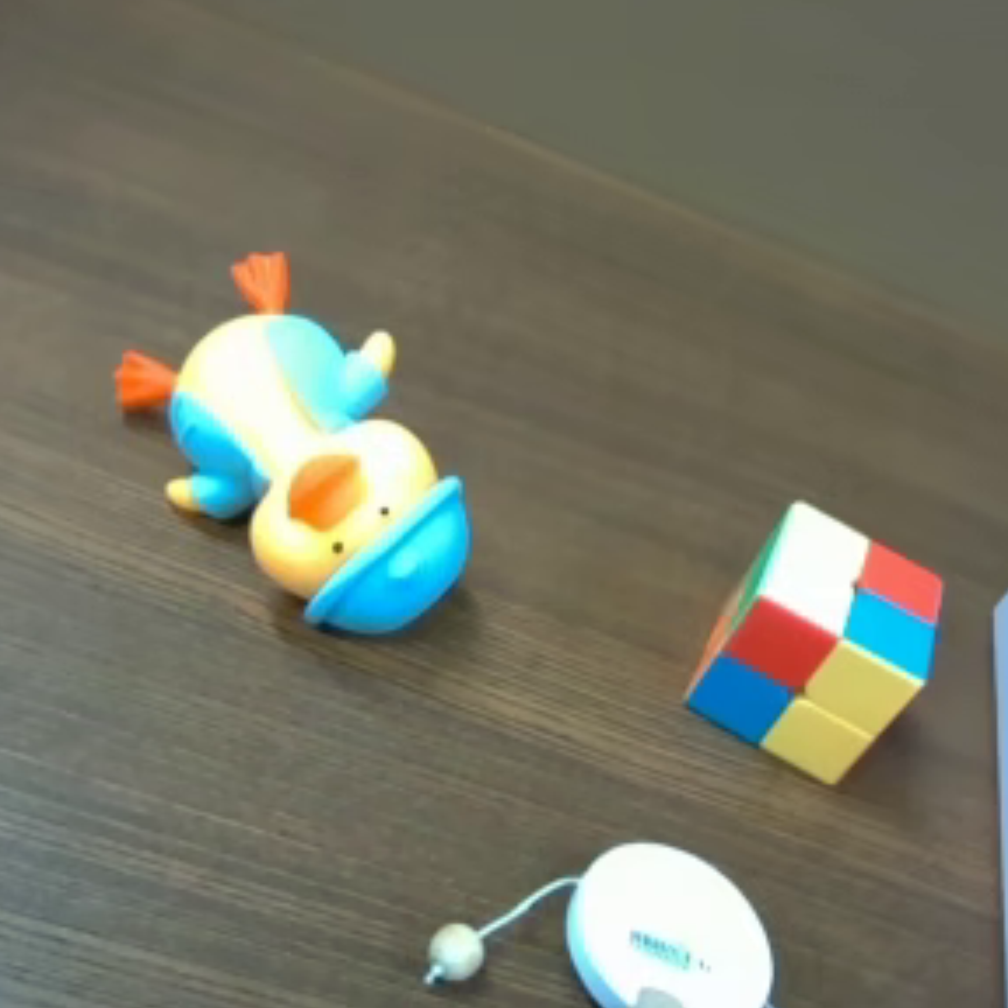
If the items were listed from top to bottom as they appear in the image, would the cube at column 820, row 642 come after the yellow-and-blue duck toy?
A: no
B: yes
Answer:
B
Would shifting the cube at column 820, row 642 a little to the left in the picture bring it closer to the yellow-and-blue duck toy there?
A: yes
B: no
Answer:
A
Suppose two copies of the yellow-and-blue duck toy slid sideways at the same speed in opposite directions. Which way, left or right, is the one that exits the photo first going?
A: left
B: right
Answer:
A
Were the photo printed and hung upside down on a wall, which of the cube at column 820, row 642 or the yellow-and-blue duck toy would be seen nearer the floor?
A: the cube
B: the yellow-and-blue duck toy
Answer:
B
